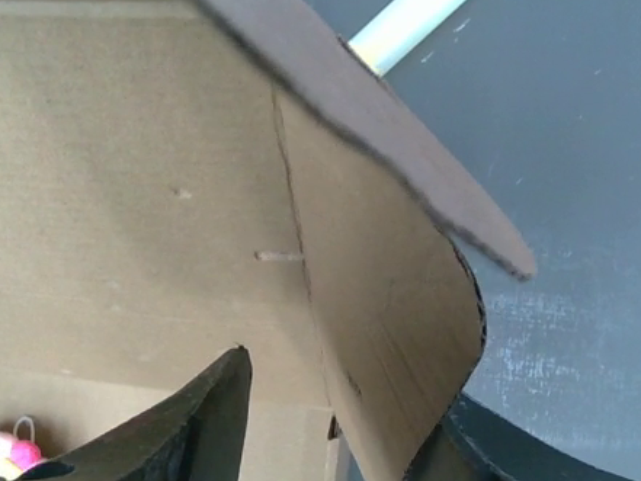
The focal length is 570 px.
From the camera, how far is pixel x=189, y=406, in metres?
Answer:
0.101 metres.
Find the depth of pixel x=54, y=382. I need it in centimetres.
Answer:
31.6 centimetres.
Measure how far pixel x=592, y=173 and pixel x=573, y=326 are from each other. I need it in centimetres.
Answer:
7.6 centimetres.
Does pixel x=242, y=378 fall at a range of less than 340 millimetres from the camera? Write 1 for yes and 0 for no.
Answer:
1
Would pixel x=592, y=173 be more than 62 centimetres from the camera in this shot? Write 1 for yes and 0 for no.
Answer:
0
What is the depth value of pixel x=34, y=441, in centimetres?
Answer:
31.4 centimetres.
